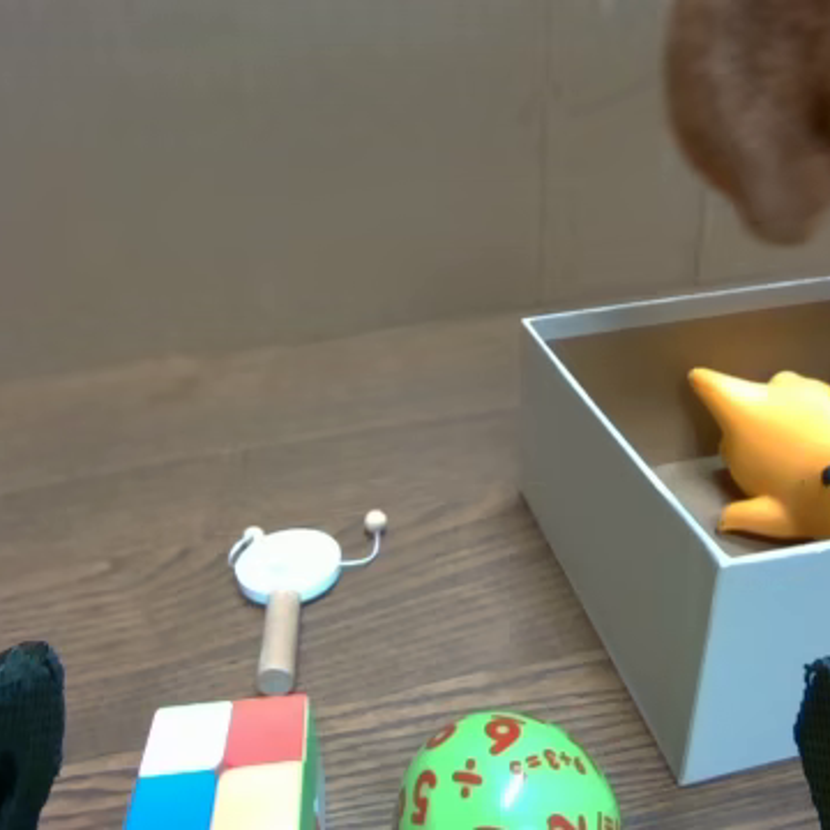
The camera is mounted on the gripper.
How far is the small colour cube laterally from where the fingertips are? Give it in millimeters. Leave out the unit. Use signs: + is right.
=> -61
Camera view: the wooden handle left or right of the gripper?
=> left
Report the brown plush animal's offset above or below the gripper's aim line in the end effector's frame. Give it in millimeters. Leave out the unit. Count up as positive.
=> 67
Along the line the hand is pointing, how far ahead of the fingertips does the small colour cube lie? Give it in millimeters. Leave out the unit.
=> 83
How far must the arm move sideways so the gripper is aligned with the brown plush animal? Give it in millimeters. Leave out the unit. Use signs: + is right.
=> 98
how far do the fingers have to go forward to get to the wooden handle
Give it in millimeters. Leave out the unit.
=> 189
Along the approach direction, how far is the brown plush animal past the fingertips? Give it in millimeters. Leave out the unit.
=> 149
